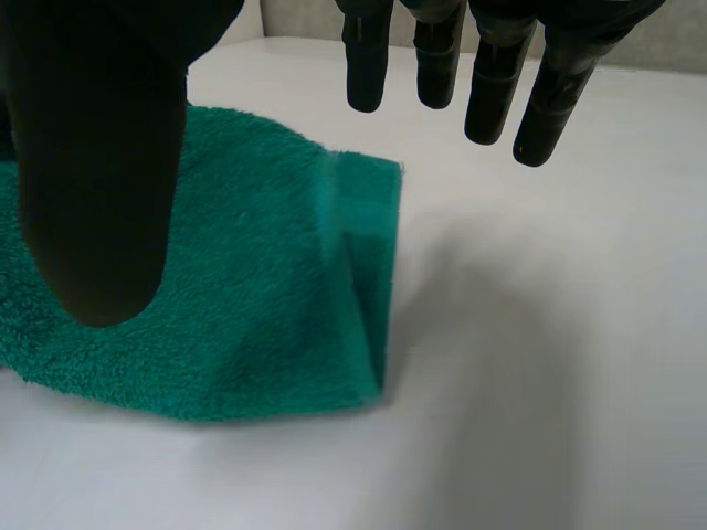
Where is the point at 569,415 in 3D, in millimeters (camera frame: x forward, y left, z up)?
(152, -77, -54)

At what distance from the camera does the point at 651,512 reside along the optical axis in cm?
12.5

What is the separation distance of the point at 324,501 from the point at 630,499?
91 mm

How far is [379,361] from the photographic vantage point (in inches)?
6.72

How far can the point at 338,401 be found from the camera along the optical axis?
0.162 metres

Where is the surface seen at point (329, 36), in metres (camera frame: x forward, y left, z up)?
(0.824, 0.038, 0.428)

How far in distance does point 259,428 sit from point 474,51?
685 mm

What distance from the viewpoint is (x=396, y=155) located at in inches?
14.63

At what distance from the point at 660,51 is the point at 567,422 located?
602mm

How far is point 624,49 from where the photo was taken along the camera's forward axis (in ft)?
1.858

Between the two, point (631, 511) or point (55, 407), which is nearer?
point (631, 511)

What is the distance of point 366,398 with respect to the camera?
0.162m

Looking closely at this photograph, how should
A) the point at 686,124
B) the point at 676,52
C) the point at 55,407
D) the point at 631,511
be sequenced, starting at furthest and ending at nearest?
the point at 676,52, the point at 686,124, the point at 55,407, the point at 631,511

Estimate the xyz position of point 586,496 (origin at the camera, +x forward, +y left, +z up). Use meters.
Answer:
(0.130, -0.071, -0.071)

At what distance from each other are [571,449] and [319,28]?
86.7 cm

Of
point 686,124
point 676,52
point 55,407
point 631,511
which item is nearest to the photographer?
point 631,511

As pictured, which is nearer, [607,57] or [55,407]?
[55,407]

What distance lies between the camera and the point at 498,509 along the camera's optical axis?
0.129 m

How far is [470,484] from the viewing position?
0.444 ft

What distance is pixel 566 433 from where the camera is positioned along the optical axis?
0.147 m

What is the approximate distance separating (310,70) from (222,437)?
1.980 ft

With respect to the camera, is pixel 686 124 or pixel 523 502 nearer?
pixel 523 502

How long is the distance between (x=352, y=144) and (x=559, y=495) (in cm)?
33.2
